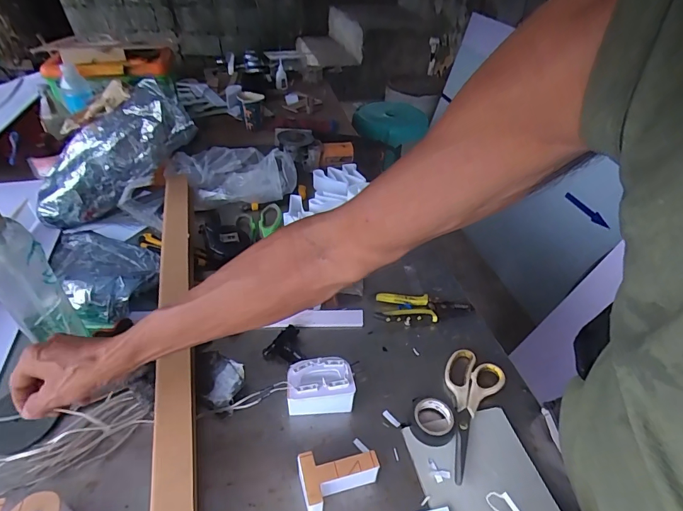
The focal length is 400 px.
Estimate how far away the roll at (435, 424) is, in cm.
50.0
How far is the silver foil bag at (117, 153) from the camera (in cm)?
79.1
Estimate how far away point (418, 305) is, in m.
0.64
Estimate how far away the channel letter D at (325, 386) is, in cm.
52.0
